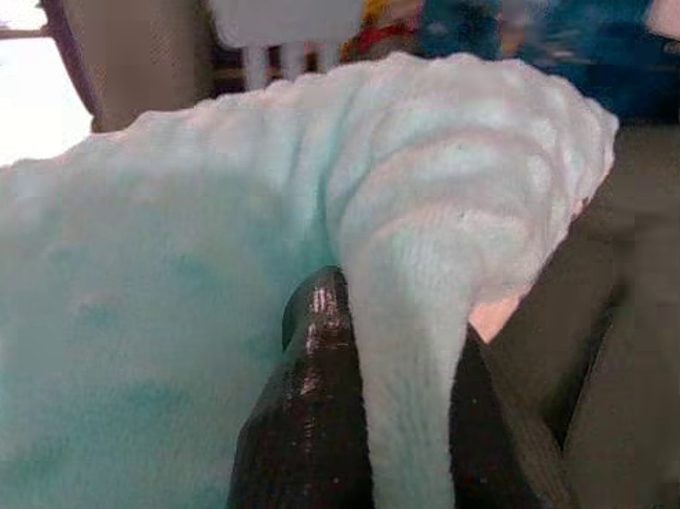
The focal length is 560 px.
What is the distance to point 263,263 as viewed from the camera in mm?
114

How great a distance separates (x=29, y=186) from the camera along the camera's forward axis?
0.136 m

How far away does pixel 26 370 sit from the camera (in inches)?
3.66

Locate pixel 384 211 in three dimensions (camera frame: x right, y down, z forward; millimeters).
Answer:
(7, -7, 88)

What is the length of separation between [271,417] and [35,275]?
76mm

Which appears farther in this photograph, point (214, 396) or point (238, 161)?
point (238, 161)

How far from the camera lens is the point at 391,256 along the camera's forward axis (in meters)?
0.068

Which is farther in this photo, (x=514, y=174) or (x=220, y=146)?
(x=220, y=146)

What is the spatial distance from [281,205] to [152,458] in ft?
0.191

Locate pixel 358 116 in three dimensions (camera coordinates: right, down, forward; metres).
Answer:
(0.004, -0.031, 0.125)

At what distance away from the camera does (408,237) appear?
0.228 feet

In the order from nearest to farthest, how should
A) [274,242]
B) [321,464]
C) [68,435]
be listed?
[321,464] → [68,435] → [274,242]

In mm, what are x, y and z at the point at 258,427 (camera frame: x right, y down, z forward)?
(-9, 19, 61)

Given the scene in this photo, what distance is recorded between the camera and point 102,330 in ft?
0.326

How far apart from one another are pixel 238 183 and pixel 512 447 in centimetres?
8.8

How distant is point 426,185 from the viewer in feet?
0.294

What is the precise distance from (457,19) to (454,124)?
93.2cm

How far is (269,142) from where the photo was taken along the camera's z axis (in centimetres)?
13.1

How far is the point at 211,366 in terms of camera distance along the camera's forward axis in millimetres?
95

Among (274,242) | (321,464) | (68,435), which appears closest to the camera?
(321,464)

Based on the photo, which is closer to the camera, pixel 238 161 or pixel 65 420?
pixel 65 420

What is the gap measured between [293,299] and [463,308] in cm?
2.9
